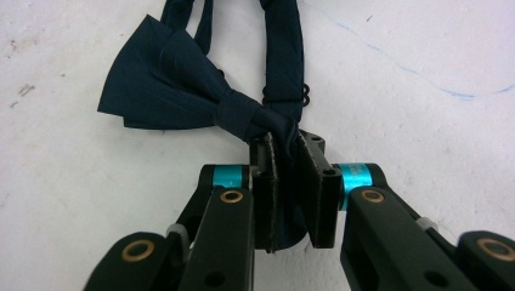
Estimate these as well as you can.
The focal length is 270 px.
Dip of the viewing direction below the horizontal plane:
74 degrees
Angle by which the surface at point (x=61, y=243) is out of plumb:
90 degrees
